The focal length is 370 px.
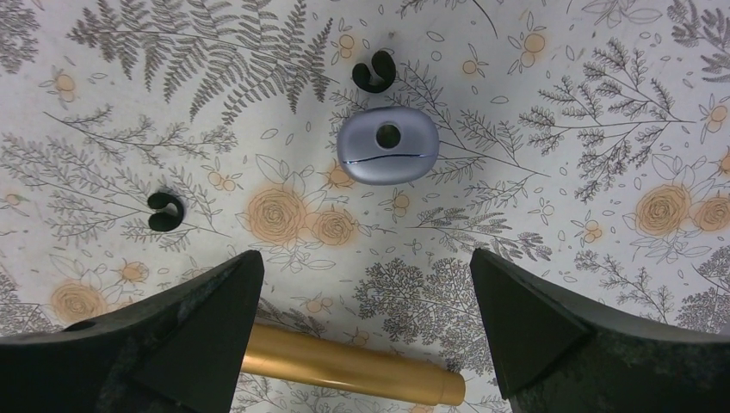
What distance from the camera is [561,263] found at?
0.282 meters

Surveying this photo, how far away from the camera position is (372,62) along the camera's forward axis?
22.6cm

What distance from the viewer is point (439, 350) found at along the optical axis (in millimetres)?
305

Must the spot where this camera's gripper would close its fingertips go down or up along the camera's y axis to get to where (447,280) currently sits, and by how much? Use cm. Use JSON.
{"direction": "down", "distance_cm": 3.5}

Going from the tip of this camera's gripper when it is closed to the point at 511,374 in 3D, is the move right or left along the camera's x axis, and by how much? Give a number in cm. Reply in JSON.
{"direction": "right", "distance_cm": 4.3}

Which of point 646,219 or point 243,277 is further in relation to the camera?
point 646,219

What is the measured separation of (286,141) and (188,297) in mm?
168

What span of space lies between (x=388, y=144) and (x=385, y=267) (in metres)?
0.099

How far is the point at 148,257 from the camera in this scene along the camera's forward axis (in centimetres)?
27.1

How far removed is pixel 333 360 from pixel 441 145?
0.565ft

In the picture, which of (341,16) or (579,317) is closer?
(579,317)

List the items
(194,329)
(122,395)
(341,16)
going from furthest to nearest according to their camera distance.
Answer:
(341,16) → (194,329) → (122,395)

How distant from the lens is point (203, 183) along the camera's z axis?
0.254 m

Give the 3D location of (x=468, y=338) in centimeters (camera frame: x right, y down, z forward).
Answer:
(8.1, 10.4, 30.2)

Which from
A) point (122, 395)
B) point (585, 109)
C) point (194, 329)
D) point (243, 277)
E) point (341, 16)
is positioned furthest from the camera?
point (585, 109)

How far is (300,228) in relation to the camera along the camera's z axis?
0.876ft

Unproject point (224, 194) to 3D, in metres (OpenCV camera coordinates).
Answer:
(-0.100, -0.012, 0.257)

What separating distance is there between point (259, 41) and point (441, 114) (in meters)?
0.122

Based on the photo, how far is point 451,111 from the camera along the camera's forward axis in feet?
0.798

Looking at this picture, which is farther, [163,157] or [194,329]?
[163,157]

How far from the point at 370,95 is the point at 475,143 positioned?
0.254ft

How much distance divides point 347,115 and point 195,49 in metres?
0.101

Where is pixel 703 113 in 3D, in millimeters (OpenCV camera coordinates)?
(226, -66, 248)

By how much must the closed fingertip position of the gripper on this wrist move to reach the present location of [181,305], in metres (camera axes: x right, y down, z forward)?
(-0.044, 0.004, -0.061)

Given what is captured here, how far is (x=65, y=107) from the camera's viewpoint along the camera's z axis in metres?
0.236

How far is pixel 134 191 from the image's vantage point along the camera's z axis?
10.03 inches

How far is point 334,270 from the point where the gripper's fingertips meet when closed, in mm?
134
